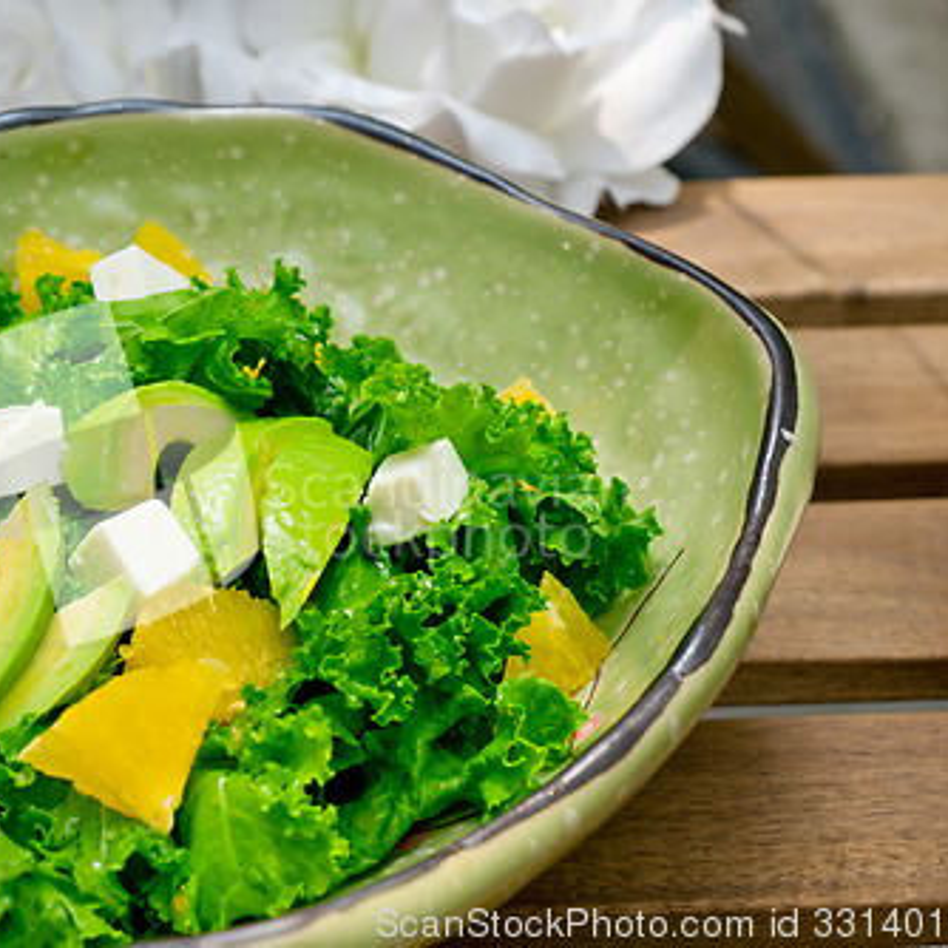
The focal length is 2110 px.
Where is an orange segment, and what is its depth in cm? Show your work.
Position in the image: (131, 739)
Edges: (63, 779), (219, 688)
Span in pixels = sqrt((219 - 63)**2 + (779 - 688)**2) = 181 px
Real span ~ 3.7 cm
Distance = focal length * real span / span in pixels = 2110 * 3.7 / 181 = 43.1 cm
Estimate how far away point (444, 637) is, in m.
0.457
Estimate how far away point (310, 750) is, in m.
0.440
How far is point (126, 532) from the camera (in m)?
0.466
